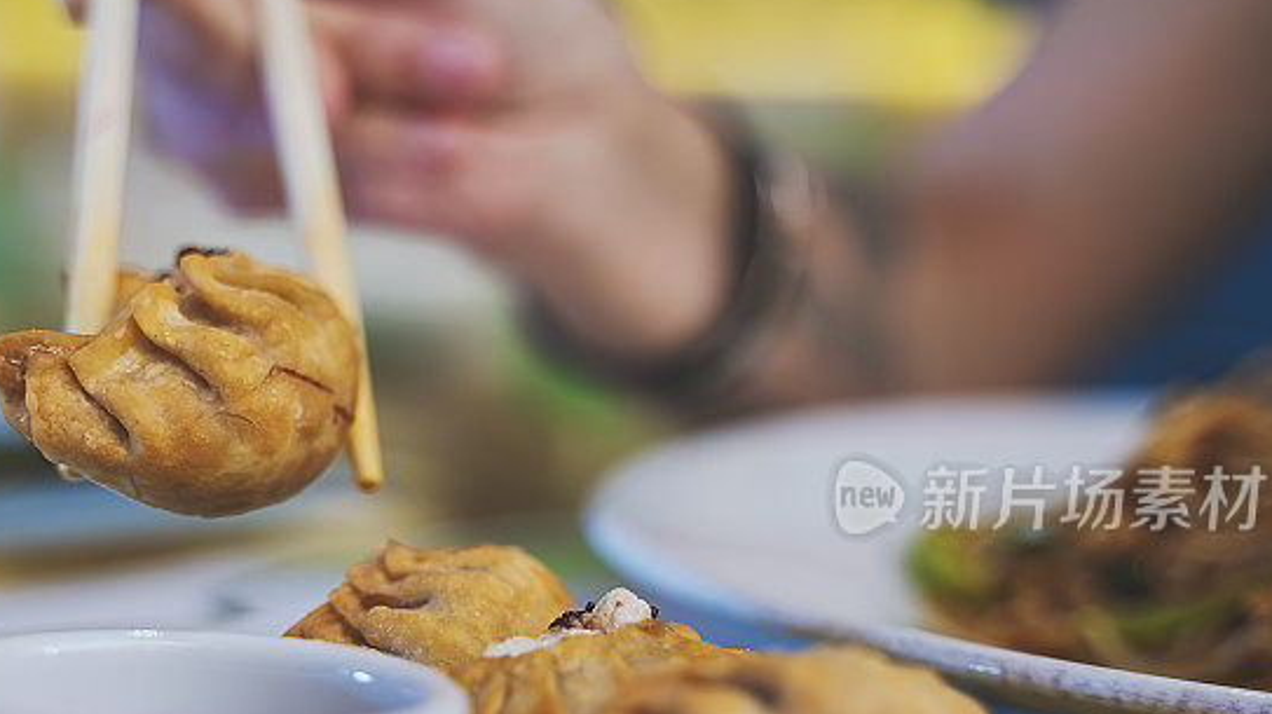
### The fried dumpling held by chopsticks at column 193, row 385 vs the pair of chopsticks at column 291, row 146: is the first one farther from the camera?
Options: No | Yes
No

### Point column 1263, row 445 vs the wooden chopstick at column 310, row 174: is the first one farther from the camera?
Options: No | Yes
Yes

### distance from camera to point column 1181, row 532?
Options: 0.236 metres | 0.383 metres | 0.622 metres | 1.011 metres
0.622 metres

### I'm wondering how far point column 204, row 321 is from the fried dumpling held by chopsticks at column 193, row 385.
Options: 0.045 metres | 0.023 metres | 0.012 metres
0.012 metres

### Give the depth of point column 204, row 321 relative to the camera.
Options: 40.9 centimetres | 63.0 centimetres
40.9 centimetres

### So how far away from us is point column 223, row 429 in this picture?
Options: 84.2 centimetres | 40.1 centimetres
40.1 centimetres

